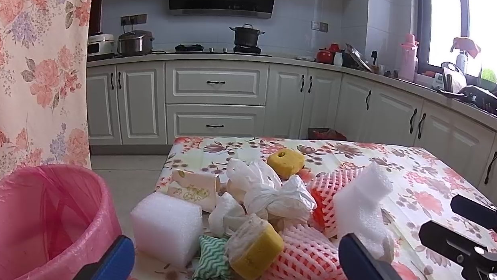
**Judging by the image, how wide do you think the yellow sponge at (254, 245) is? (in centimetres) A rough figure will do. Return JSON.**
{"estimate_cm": 5}

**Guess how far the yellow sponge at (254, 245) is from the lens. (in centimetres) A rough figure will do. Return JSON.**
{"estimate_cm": 20}

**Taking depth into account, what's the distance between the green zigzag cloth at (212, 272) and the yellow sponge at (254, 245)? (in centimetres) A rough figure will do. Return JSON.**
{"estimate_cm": 6}

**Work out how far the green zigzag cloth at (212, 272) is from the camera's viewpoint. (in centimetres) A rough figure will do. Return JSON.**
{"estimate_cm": 22}

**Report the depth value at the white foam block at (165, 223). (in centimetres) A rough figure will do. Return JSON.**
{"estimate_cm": 24}

